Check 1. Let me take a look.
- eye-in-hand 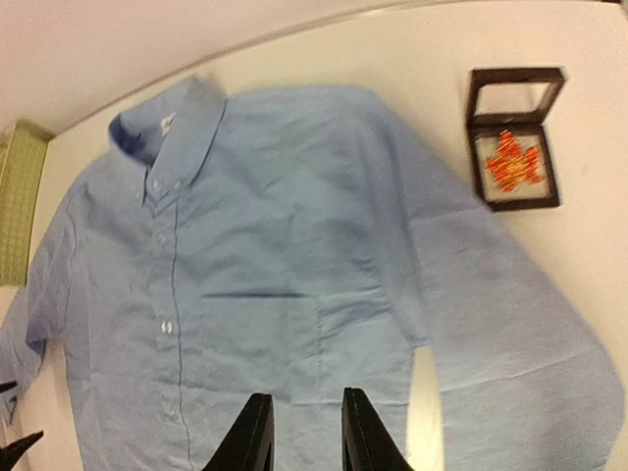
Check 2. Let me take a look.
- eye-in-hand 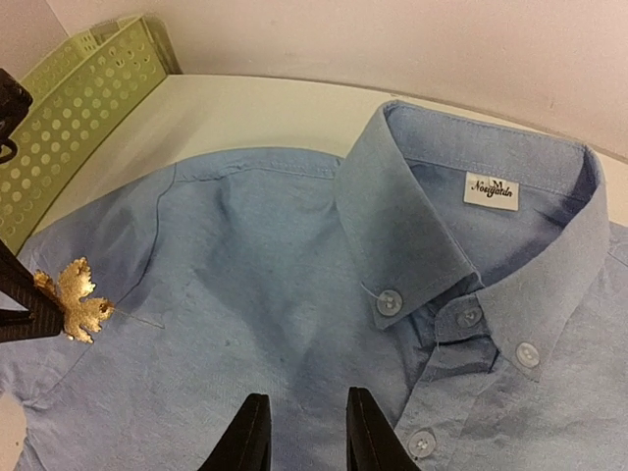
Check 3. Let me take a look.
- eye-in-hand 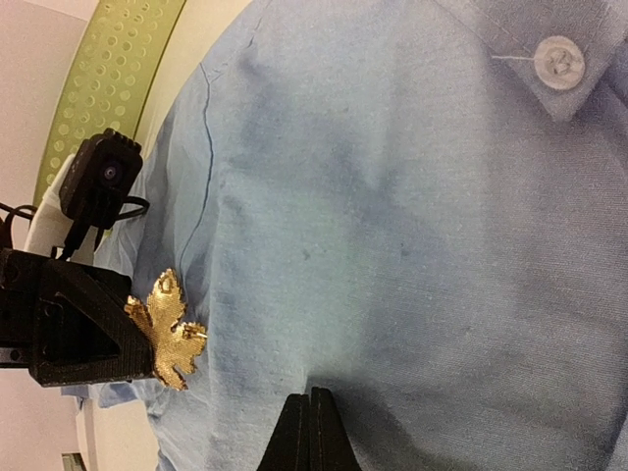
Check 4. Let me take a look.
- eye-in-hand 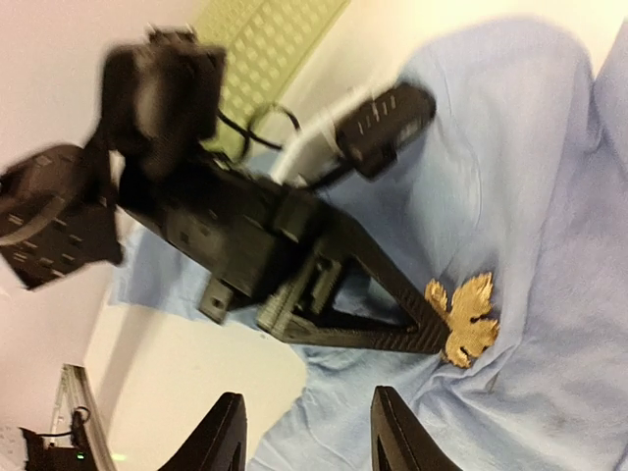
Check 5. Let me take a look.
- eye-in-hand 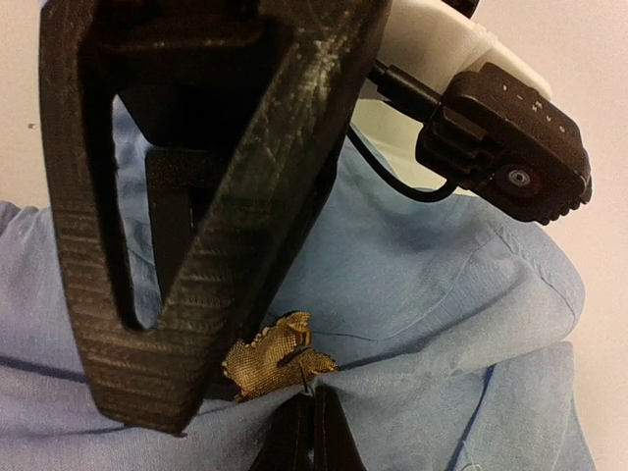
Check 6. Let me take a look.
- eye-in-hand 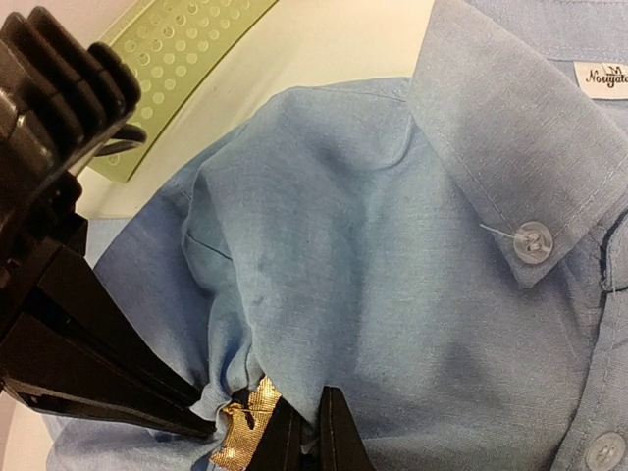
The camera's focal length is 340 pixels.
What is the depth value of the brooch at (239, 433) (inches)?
3.9 inches
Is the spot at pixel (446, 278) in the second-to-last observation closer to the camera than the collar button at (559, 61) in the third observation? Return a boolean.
false
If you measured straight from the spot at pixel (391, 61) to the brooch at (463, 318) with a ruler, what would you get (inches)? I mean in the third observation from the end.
8.1 inches
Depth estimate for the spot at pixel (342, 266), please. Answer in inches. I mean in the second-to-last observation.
5.3 inches
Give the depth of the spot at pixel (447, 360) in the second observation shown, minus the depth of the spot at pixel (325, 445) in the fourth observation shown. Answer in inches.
-1.6 inches
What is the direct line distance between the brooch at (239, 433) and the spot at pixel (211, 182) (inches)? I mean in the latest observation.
3.3 inches
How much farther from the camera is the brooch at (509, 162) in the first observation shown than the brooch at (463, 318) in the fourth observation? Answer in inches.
2.8 inches
